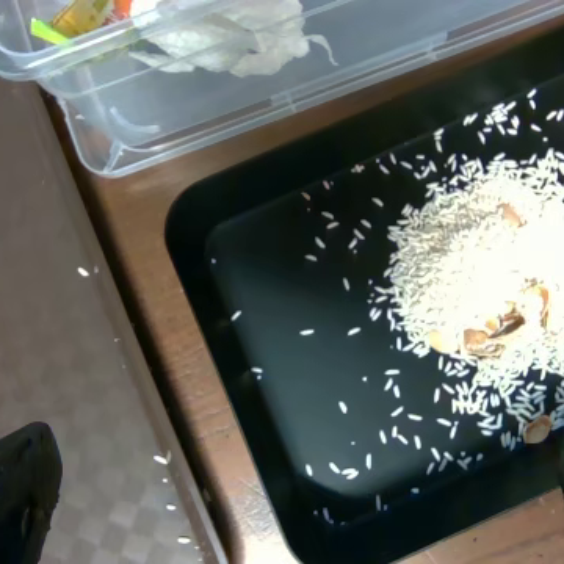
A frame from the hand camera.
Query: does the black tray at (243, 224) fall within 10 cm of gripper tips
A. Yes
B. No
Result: B. No
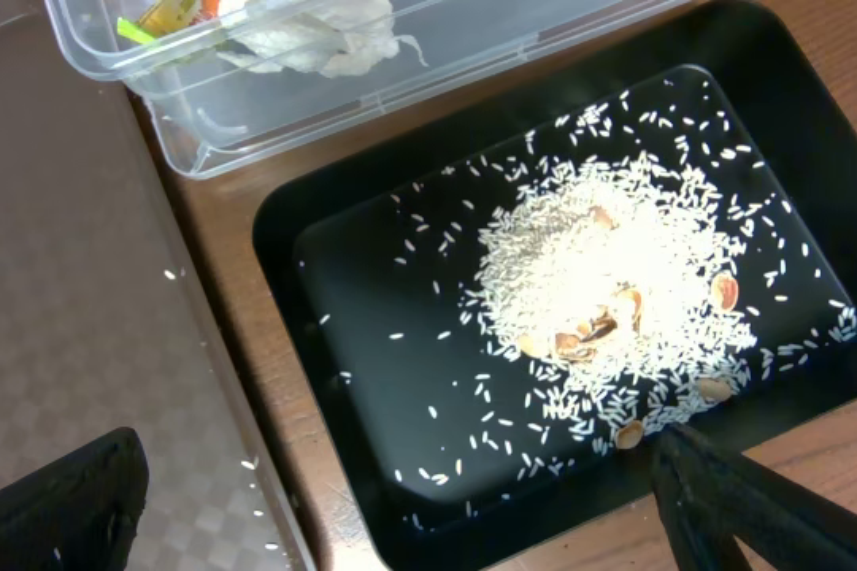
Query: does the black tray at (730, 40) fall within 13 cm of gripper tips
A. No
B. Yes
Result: A. No
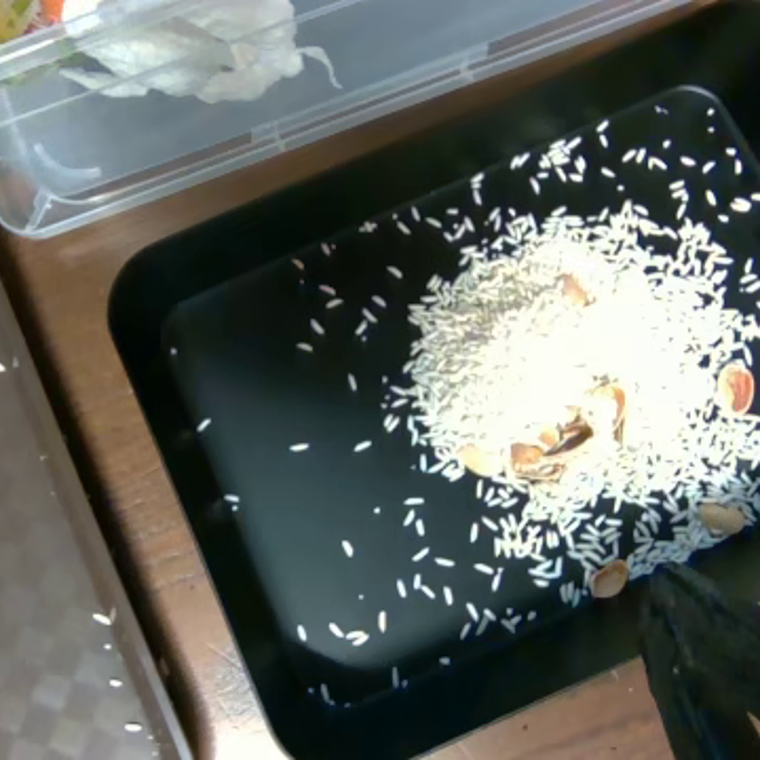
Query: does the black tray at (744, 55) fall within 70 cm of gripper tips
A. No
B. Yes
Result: B. Yes
